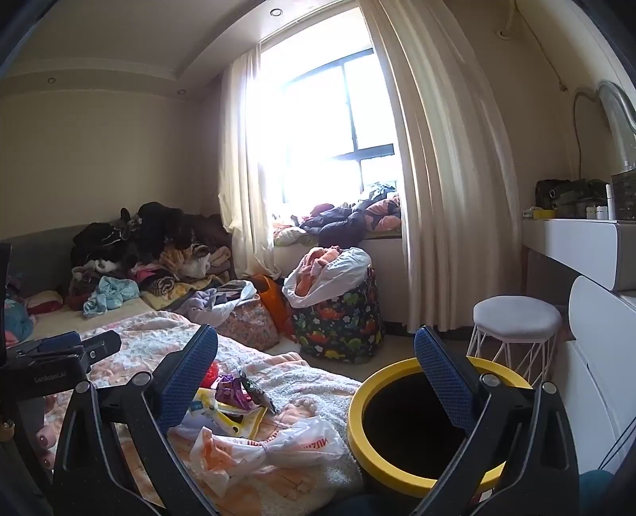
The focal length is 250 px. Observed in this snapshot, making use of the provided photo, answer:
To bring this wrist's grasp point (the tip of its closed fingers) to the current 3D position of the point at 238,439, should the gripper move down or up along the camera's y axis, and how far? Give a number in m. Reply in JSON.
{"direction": "down", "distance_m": 0.160}

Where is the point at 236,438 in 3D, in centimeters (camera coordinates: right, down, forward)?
(-8.8, 19.6, 20.5)

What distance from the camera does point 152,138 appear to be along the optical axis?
1995 millimetres

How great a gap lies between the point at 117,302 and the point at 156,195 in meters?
1.564

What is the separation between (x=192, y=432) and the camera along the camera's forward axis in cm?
22.6

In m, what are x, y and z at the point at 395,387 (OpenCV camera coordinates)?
(0.127, 0.203, 0.341)

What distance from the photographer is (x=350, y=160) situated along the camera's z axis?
87.49 inches

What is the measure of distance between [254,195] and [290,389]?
1.657 metres

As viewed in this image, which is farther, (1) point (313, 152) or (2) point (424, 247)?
(1) point (313, 152)

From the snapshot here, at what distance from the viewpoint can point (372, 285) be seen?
4.303ft

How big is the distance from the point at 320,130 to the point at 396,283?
185.2cm

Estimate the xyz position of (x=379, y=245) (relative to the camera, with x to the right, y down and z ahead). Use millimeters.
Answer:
(388, -95, 1472)

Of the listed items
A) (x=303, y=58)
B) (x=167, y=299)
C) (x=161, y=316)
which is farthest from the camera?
(x=303, y=58)

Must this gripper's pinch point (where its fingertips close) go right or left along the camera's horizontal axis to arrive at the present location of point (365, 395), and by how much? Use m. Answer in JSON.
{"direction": "right", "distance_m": 0.067}

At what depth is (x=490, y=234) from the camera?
98.4 cm

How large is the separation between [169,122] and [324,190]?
80.86 inches

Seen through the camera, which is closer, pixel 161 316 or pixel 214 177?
pixel 161 316

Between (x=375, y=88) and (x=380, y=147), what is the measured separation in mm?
669

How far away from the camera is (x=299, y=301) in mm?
1210

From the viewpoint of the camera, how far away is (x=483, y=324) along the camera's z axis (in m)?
0.616

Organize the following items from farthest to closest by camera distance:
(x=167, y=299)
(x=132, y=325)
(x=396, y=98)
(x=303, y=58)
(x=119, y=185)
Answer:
(x=303, y=58)
(x=119, y=185)
(x=167, y=299)
(x=396, y=98)
(x=132, y=325)

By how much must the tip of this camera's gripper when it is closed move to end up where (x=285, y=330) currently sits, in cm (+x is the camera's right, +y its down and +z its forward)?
(-22.8, 47.4, 161.5)

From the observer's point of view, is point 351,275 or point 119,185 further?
point 119,185

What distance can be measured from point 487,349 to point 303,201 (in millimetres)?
2140

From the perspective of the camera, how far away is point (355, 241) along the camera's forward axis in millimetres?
1526

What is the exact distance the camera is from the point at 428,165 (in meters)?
1.114

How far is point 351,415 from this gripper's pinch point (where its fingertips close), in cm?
20.6
